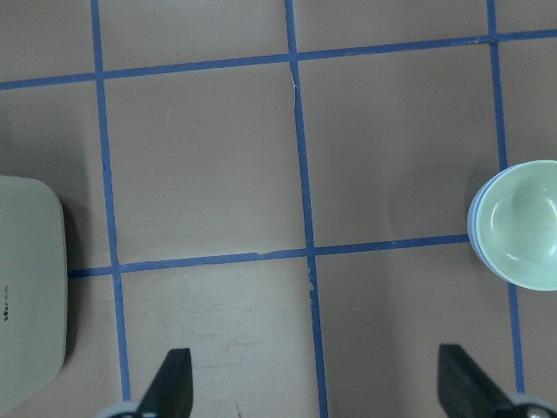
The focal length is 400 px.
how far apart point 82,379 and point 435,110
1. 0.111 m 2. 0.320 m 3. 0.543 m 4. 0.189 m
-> 3
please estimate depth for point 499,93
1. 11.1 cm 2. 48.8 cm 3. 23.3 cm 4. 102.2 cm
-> 2
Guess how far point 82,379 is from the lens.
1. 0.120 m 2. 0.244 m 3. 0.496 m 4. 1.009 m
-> 3
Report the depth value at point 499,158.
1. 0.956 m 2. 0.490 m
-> 2
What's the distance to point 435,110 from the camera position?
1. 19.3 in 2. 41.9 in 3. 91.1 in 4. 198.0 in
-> 1
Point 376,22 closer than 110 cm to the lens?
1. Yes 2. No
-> 1
